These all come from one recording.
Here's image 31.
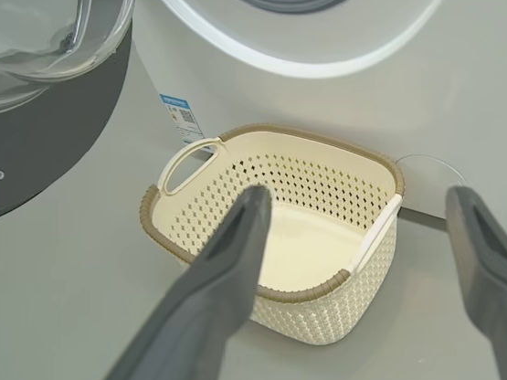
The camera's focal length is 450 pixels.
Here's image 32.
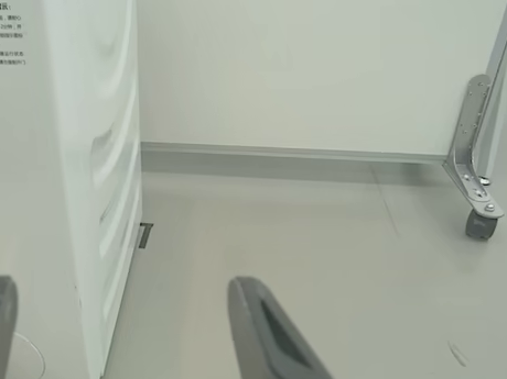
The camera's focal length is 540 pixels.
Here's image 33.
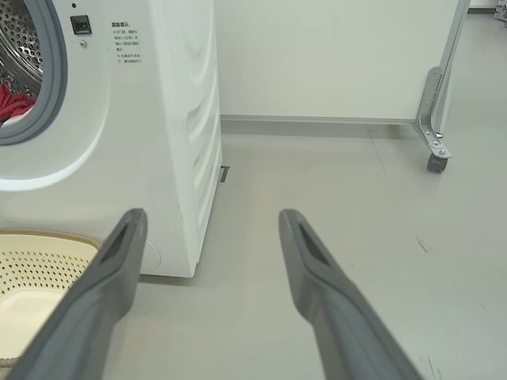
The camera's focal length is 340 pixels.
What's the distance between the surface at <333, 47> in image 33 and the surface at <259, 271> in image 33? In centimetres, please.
63.5 centimeters.
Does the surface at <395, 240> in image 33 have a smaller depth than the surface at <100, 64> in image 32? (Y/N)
N.
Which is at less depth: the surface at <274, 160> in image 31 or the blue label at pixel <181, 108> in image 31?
The surface at <274, 160> in image 31.
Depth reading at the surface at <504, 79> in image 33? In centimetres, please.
164.7 centimeters.
